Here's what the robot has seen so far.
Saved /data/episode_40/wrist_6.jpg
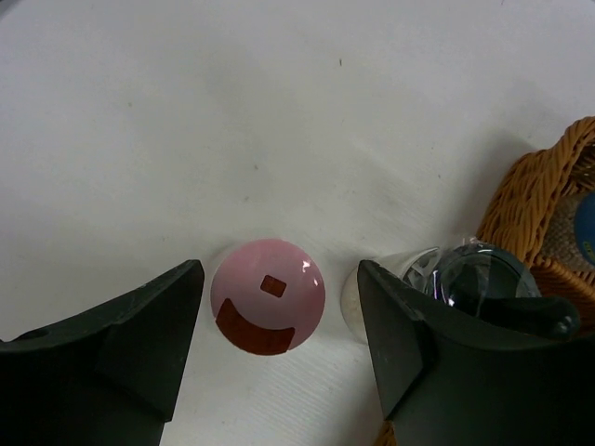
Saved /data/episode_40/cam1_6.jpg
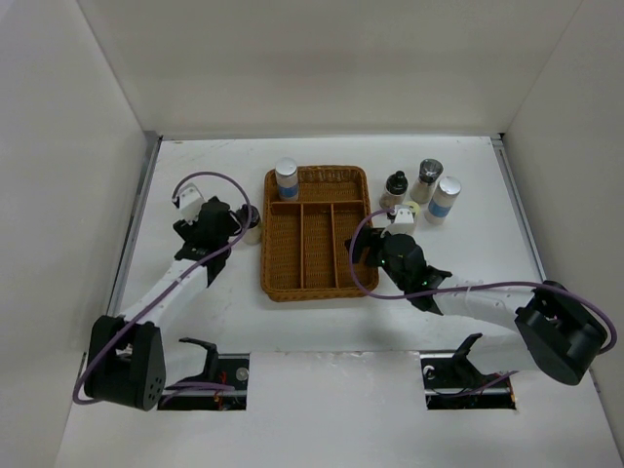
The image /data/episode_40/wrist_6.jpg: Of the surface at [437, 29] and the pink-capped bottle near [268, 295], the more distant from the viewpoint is the surface at [437, 29].
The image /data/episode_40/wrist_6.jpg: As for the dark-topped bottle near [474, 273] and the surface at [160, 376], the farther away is the dark-topped bottle near [474, 273].
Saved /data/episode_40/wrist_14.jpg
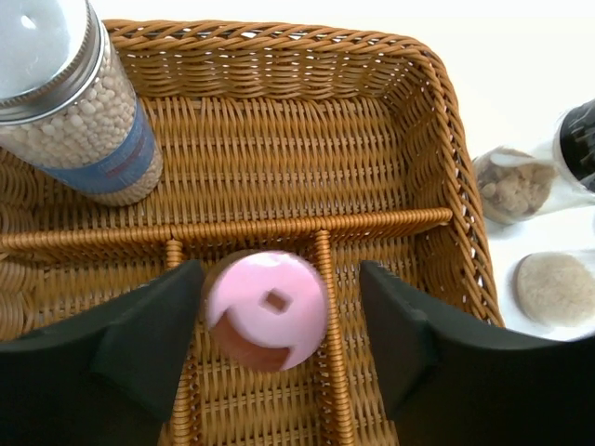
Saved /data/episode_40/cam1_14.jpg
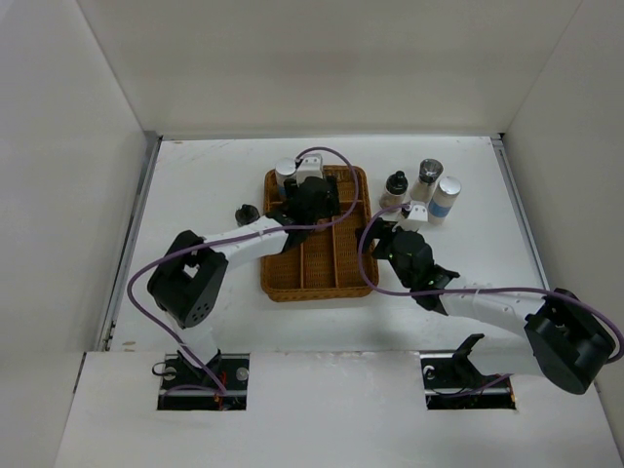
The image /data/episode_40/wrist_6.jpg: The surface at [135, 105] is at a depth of 254 mm.
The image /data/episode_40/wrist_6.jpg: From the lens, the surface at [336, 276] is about 261 mm away.
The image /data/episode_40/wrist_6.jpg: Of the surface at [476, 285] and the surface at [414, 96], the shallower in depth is the surface at [476, 285].
